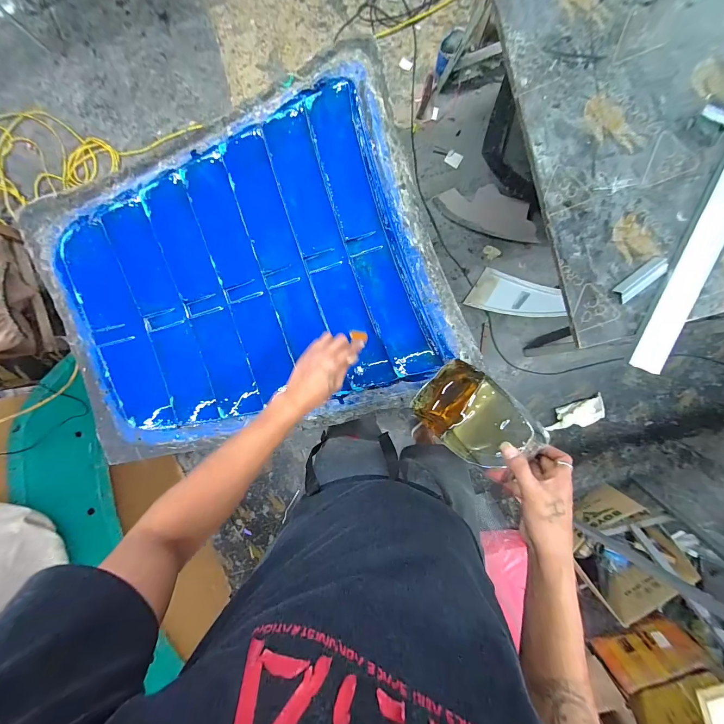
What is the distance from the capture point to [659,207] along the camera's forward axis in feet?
1.63

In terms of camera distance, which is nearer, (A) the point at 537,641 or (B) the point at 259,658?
(B) the point at 259,658

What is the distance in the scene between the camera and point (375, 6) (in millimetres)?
1310

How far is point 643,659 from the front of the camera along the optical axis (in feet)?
4.07

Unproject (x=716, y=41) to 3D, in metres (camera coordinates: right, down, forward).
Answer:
(0.567, -0.513, 0.488)

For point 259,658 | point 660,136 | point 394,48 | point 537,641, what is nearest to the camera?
point 259,658

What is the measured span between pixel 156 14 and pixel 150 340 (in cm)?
174.9

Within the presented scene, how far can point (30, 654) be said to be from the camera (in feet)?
0.56

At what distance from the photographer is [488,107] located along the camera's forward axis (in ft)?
4.24

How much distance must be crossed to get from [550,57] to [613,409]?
4.408 ft

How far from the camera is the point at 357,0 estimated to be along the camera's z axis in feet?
4.30

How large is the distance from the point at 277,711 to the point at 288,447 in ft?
4.58

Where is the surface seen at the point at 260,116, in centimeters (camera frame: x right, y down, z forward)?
(-19.5, -47.2, 58.5)

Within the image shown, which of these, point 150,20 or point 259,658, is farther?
point 150,20

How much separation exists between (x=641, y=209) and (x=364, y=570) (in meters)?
0.67

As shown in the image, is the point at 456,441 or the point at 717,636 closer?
the point at 456,441

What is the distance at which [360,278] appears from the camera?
0.62 metres

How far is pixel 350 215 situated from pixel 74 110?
173.0 cm

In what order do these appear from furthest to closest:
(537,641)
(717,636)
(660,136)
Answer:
1. (717,636)
2. (660,136)
3. (537,641)

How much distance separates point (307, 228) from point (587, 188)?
497 mm

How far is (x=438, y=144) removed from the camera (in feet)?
4.40

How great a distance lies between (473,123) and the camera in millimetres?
1316

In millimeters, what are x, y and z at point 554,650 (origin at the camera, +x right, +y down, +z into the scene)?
(201, 300, 317)
